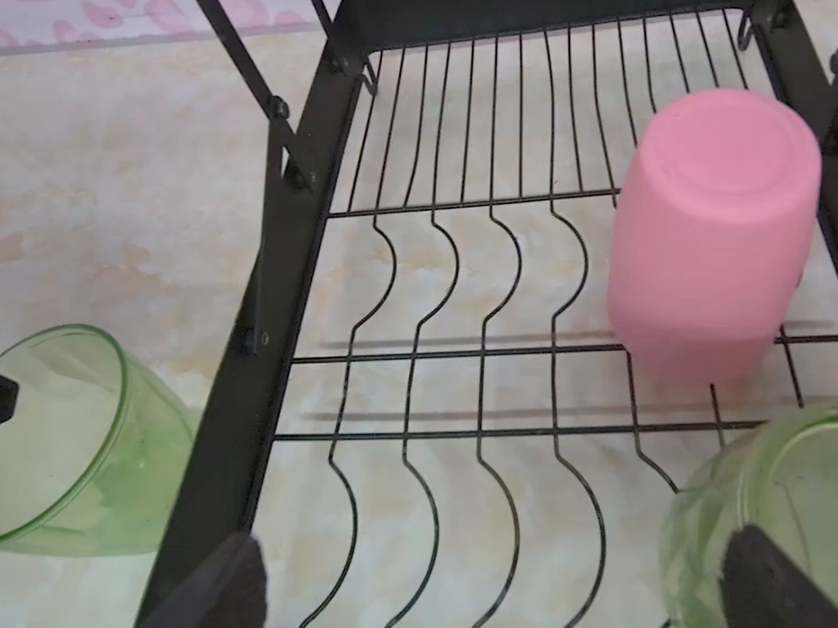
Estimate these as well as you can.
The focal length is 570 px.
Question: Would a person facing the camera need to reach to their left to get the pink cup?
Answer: yes

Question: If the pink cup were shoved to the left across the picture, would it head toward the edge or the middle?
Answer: the middle

